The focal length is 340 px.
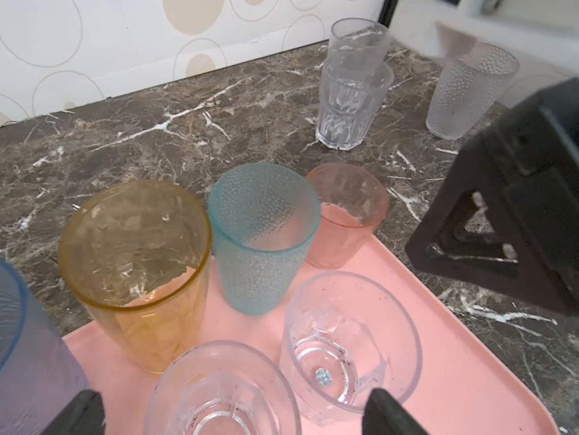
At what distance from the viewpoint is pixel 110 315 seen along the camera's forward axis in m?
0.153

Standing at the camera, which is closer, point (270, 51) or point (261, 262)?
point (261, 262)

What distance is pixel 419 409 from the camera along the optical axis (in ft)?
0.951

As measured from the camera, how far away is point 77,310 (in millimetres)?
284

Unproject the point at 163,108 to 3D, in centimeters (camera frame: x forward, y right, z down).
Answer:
(47.7, -18.7, -15.1)

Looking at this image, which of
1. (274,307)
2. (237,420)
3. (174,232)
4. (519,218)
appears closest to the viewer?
(519,218)

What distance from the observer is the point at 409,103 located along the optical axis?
567 mm

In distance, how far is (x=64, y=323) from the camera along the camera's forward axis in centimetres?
27.5

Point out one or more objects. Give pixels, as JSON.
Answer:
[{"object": "amber glass", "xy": [135, 251]}, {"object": "frosted glass", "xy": [470, 88]}, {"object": "small clear glass", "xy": [222, 434]}, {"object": "shorter pink glass", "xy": [347, 214]}, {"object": "teal glass", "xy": [261, 229]}, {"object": "faceted clear glass", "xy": [354, 103]}]

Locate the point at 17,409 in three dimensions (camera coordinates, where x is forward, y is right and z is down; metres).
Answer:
(0.145, -0.133, 0.088)

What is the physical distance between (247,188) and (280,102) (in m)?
0.302

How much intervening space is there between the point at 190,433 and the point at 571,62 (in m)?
0.280

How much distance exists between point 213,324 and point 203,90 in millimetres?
360

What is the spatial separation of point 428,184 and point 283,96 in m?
0.240

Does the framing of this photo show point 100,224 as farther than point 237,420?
No

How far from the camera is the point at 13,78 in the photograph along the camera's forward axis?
0.412 m

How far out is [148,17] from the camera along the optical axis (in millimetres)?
478

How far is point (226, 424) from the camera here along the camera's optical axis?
0.831 ft
